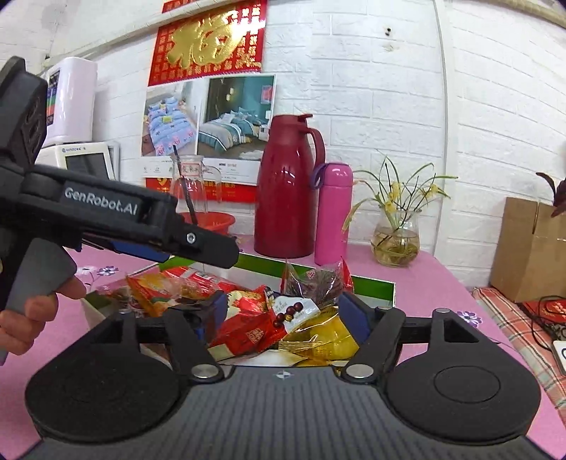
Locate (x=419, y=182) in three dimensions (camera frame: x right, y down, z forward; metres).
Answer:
(0.326, -0.116, 0.574)

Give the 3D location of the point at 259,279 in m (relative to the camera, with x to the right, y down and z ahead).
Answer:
(-0.034, 0.066, 0.347)

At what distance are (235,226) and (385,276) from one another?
0.399 meters

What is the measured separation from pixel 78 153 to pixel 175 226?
2.446ft

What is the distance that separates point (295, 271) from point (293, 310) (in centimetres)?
11.6

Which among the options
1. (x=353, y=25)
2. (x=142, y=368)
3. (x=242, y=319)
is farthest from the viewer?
(x=353, y=25)

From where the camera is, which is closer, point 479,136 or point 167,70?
point 479,136

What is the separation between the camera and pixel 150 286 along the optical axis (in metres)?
0.208

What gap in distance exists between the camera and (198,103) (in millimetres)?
616

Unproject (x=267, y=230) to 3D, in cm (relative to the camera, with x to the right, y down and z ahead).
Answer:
(-3.7, 0.0, 55.7)

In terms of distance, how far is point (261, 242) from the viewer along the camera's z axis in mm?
569

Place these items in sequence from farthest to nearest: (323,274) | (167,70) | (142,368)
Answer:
(167,70)
(323,274)
(142,368)

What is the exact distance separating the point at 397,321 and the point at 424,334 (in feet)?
0.040

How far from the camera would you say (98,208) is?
83mm

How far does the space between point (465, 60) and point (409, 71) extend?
187 mm

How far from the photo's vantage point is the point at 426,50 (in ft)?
1.602

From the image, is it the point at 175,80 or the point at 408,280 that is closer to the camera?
the point at 408,280

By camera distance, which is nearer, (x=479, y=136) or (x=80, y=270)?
(x=80, y=270)

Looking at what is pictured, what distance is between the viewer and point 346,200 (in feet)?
1.559

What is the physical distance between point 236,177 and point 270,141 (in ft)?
0.472

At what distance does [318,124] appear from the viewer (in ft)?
1.962

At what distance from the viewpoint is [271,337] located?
0.192 meters

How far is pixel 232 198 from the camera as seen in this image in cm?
66.4
